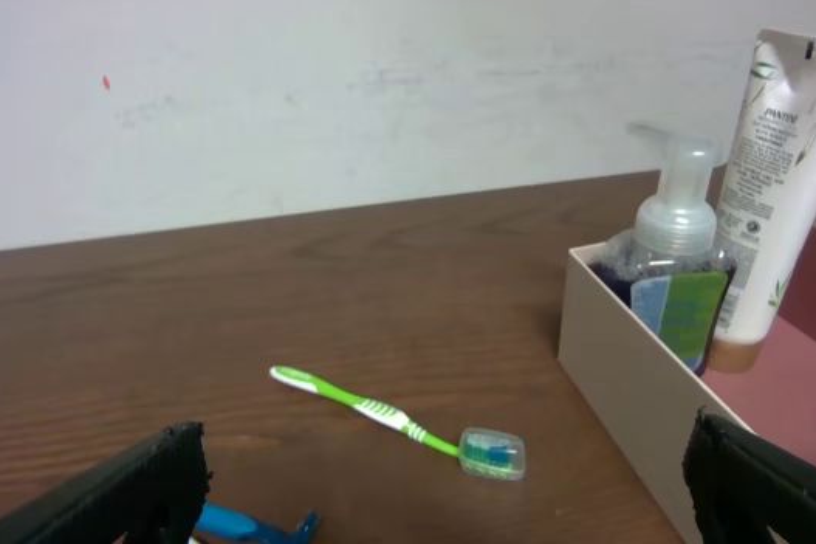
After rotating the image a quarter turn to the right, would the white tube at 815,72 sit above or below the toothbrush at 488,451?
Below.
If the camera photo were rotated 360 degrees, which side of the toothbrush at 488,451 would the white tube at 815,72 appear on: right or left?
Right.
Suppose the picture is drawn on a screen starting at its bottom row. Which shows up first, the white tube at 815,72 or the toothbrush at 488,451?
The toothbrush.
